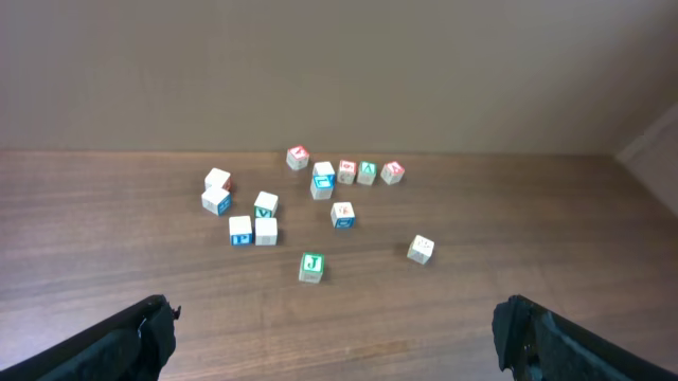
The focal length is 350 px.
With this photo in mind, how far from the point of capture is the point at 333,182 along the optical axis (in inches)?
23.27

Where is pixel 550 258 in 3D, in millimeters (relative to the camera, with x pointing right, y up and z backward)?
(384, -124, -625)

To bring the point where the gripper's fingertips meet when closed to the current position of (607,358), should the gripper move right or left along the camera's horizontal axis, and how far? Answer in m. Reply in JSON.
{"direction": "right", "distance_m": 0.049}

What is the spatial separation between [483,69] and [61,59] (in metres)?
0.652

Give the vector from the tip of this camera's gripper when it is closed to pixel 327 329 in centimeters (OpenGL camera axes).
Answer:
(-1.6, -14.9, -35.8)

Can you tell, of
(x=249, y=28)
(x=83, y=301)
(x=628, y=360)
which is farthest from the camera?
(x=249, y=28)

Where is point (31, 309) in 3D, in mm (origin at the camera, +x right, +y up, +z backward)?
(-360, -138, -396)

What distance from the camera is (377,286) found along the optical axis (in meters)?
0.512

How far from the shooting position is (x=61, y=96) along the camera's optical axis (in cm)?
48.8

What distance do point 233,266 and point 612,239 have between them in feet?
2.434

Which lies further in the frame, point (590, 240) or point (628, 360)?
point (590, 240)

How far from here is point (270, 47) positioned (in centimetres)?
50.1

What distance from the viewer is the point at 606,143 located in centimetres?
89.2

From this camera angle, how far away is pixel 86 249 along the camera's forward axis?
456mm

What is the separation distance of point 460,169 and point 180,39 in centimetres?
57.2

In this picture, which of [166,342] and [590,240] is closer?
[166,342]

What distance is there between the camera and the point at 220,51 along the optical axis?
49.0 centimetres

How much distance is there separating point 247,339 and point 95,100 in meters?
0.409

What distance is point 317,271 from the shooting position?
47.5 centimetres

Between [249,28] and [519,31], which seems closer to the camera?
[249,28]

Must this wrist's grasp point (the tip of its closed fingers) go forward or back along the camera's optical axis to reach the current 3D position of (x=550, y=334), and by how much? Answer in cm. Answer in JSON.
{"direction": "back", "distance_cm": 2.0}

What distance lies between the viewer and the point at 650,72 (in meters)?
0.725

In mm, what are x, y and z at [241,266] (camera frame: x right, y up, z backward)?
(-141, -106, -486)

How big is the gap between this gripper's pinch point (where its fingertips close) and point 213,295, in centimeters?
40.6

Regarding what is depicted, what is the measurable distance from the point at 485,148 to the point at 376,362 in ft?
1.847

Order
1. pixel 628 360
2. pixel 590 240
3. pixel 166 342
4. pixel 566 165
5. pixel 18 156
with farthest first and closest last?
pixel 566 165 → pixel 590 240 → pixel 18 156 → pixel 166 342 → pixel 628 360

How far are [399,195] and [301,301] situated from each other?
28.1cm
